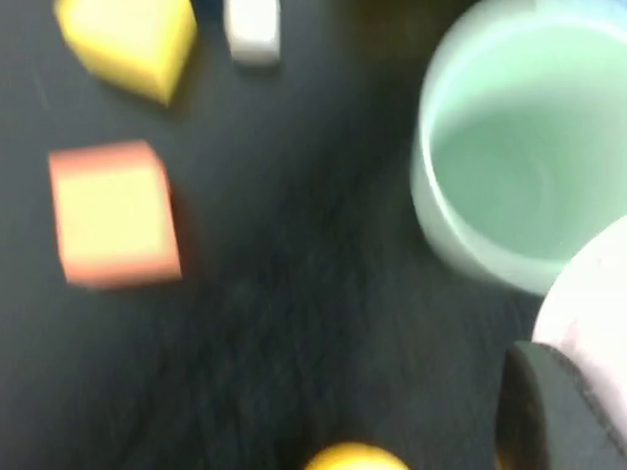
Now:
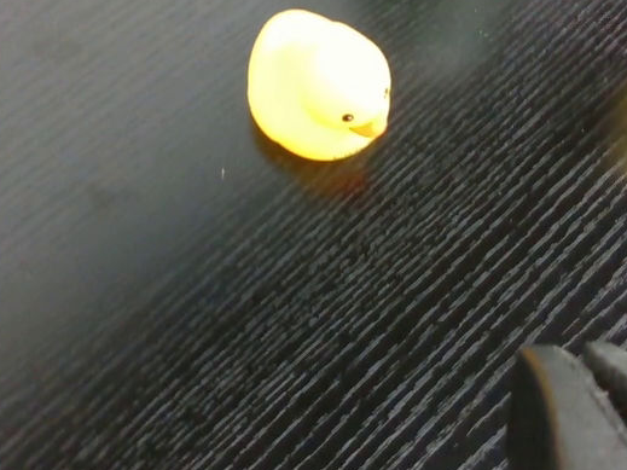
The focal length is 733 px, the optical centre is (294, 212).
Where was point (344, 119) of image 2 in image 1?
out of view
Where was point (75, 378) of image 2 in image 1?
out of view
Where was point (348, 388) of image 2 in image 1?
on the gripper
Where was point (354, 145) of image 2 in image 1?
out of view
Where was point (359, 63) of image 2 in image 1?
out of view
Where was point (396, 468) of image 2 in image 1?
out of view
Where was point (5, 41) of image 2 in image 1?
out of view
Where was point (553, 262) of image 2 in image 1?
out of view
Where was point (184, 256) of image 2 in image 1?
out of view
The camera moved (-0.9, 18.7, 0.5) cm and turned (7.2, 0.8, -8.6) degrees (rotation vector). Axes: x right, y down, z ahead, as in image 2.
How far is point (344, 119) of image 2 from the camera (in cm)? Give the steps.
Same point in image 1: out of view, so can't triangulate
Estimated depth ≈ 22.2 cm
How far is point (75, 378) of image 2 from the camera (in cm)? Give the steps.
Same point in image 1: out of view, so can't triangulate
Estimated depth ≈ 22.1 cm
